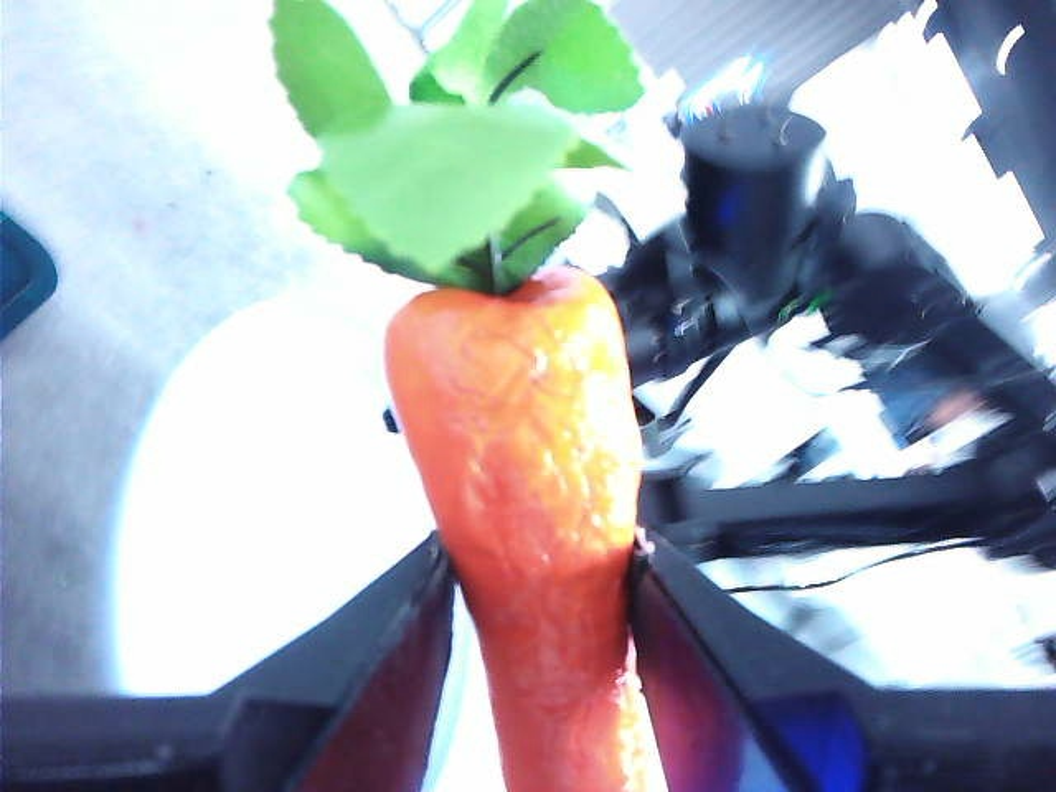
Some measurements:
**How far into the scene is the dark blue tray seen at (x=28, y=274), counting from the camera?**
35.0cm

